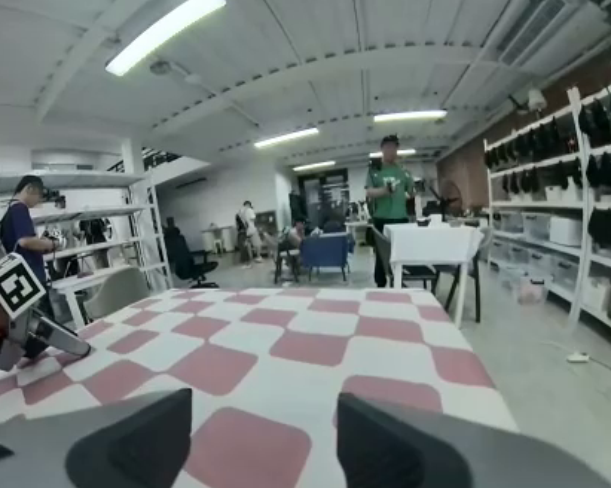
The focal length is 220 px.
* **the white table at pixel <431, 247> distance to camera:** 1.55 meters
